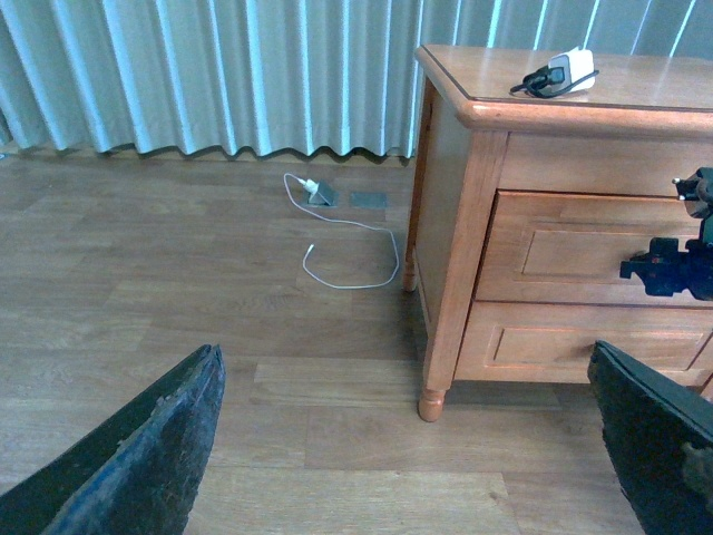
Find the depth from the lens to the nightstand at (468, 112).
42 cm
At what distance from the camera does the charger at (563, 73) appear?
43 cm
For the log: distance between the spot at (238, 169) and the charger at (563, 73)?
136 cm
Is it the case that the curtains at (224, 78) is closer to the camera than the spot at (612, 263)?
No
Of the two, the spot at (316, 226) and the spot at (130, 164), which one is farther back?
The spot at (130, 164)
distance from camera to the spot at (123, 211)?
131 cm
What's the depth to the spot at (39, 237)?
117 cm
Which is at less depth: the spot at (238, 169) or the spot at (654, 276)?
The spot at (654, 276)
